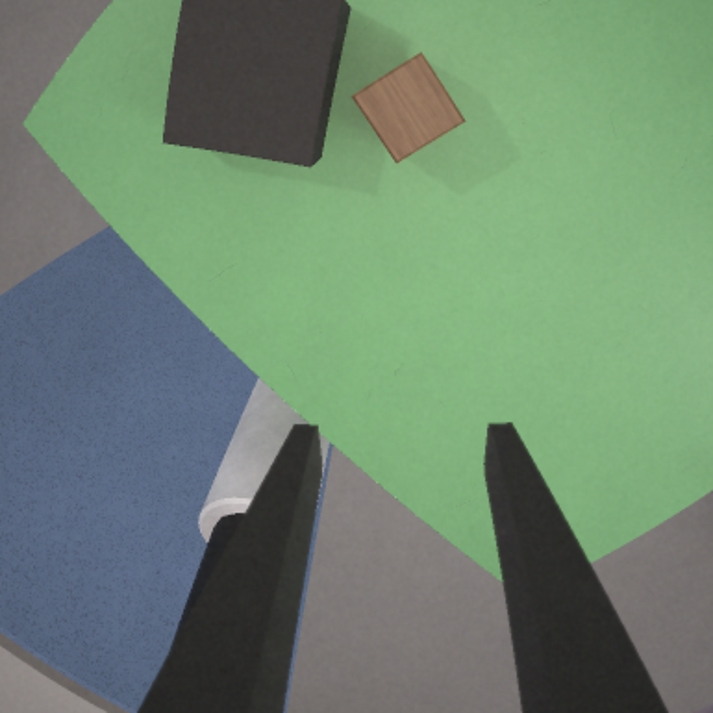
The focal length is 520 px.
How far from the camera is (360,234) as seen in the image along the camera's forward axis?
27.9cm

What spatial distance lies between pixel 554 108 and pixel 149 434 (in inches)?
23.94

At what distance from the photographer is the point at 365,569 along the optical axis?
5.894 feet

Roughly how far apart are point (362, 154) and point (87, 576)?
48.7 centimetres

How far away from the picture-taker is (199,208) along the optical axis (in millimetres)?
279

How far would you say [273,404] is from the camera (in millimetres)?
472

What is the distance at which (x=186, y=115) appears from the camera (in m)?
0.220

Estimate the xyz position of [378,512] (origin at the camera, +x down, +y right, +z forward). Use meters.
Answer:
(0.503, 0.068, 1.629)

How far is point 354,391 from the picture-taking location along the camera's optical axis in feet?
1.089

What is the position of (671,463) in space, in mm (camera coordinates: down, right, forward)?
(90, 242, 348)

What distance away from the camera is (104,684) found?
40.0cm

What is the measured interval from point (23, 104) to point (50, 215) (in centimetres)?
31.6

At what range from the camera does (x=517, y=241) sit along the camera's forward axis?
0.895ft

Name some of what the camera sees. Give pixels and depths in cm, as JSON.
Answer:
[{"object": "box", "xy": [254, 71], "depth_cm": 20.7}, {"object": "block", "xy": [408, 108], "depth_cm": 20.9}]
